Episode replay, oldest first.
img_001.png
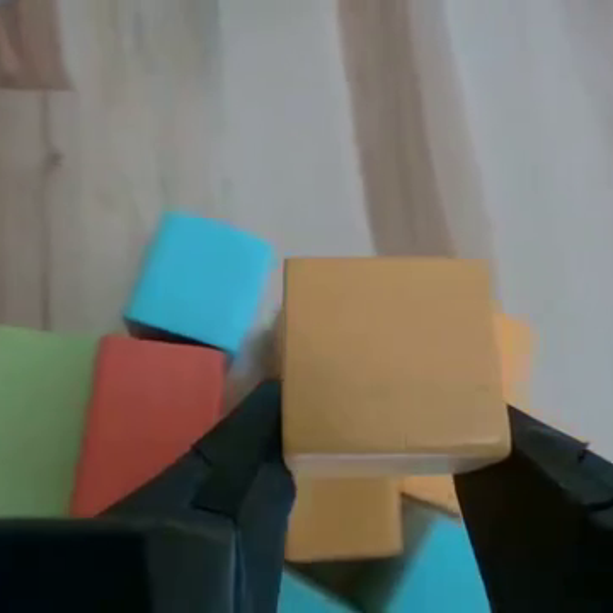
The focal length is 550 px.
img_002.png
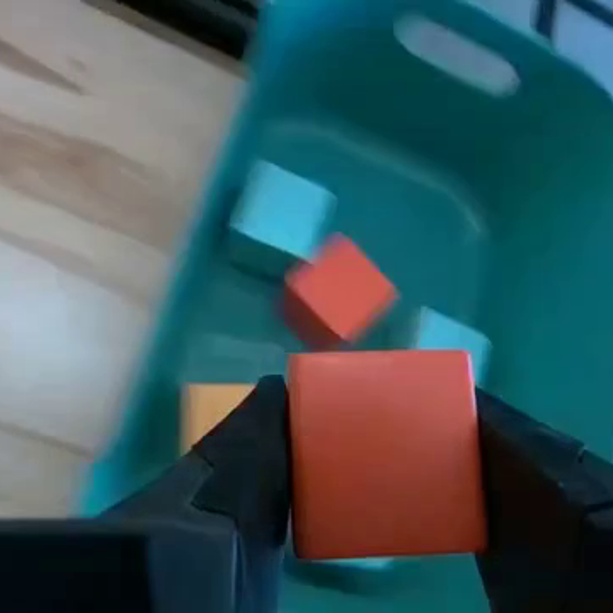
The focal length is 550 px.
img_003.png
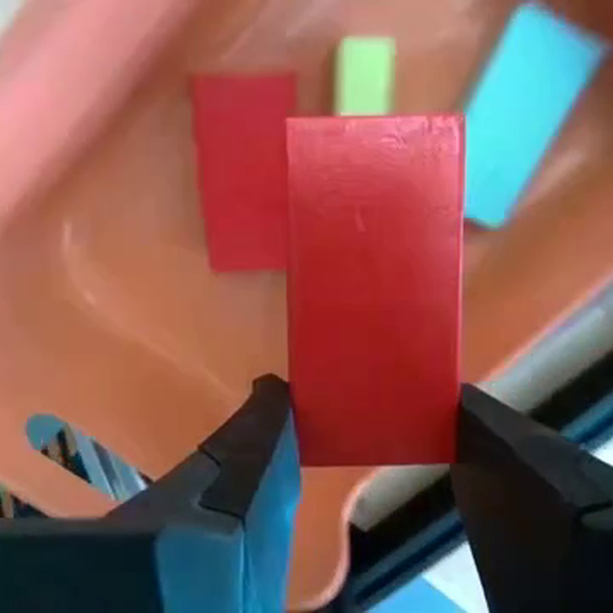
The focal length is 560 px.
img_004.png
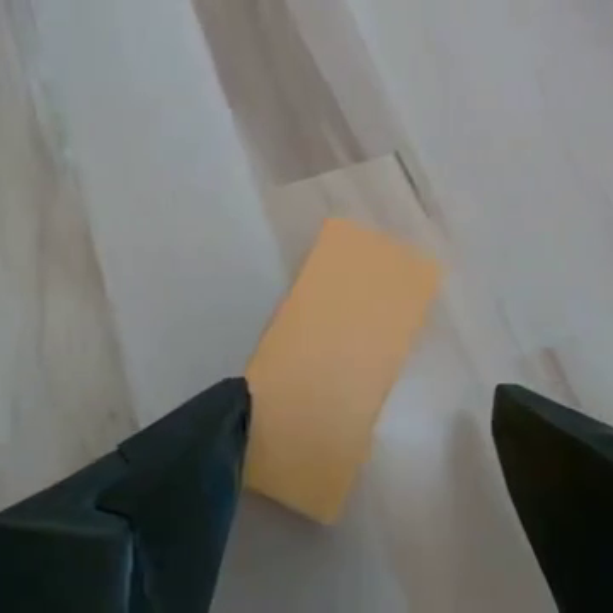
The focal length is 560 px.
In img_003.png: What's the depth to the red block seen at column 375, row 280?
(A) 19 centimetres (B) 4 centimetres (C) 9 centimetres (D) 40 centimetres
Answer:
(C)
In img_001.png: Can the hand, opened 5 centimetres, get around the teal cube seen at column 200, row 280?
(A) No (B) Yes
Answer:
(B)
